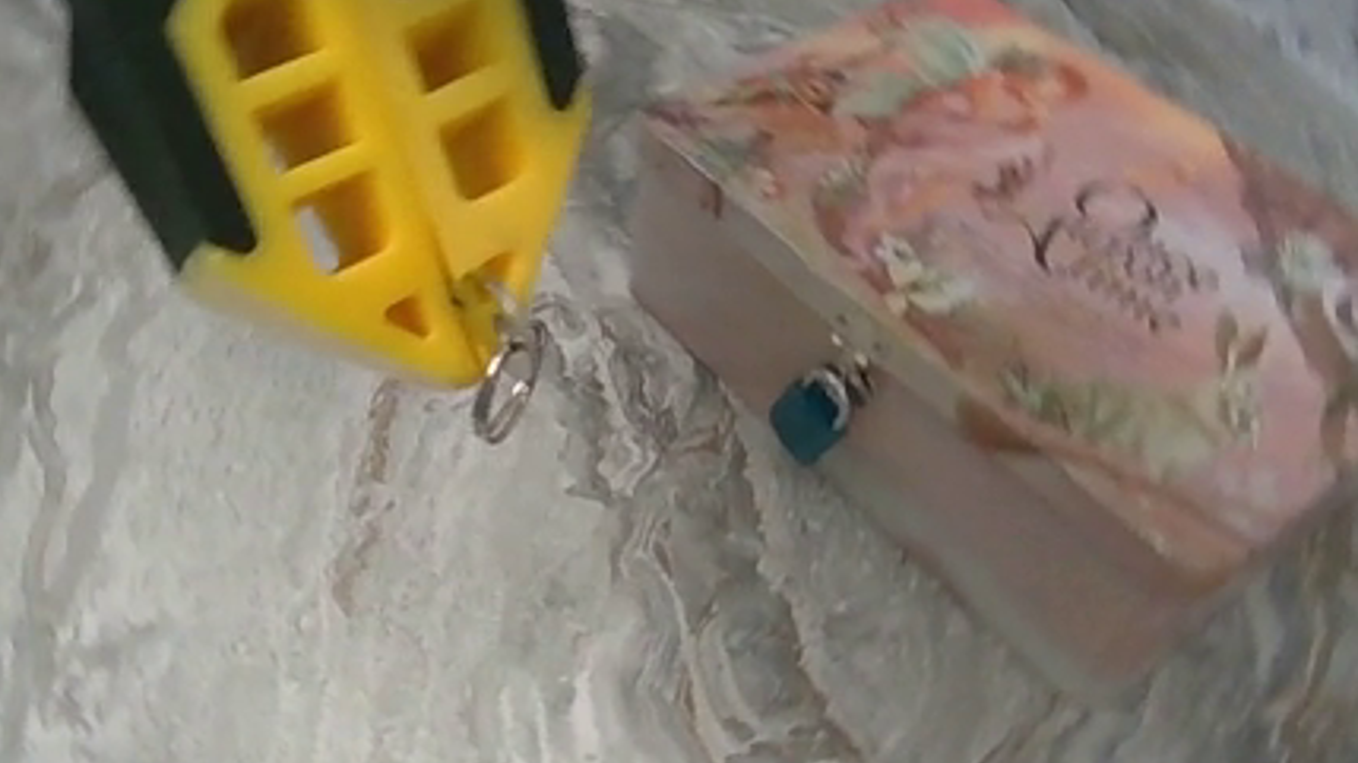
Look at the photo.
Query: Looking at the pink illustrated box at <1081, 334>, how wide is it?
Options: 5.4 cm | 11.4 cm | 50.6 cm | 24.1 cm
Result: 24.1 cm
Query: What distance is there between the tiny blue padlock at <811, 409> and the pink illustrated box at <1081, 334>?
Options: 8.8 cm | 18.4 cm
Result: 8.8 cm
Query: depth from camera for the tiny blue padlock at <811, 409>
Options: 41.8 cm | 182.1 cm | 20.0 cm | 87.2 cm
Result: 41.8 cm
